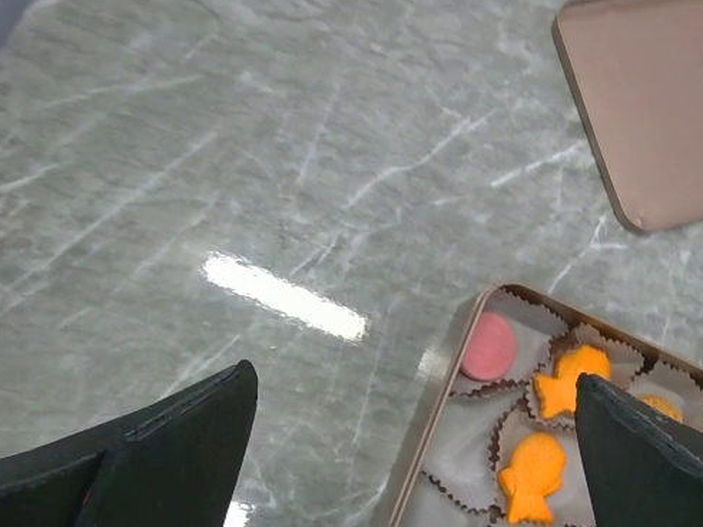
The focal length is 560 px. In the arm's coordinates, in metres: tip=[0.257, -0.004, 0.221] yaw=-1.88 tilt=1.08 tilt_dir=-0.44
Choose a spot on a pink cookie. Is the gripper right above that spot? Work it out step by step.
Pink cookie: pixel (490, 351)
Going straight down, the gripper lands at: (346, 403)
Offset right in the image ≈ 0.088 m
Offset up in the image ≈ 0.033 m
Image right, in the arm's axes = (cos(yaw), sin(yaw)) = (cos(-1.88), sin(-1.88)) = (-0.304, -0.953)
Image up, in the arm's axes = (-sin(yaw), cos(yaw)) = (0.953, -0.304)
Move = offset right × image right + offset up × image up = 0.088 × (-0.304, -0.953) + 0.033 × (0.953, -0.304) = (0.005, -0.094) m
New position = tip + move = (0.257, -0.004) + (0.005, -0.094) = (0.262, -0.098) m
Length of the move = √(0.005² + (-0.094)²) = 0.094 m
Lined up (within 0.02 m)? 0.094 ≥ 0.02, so no
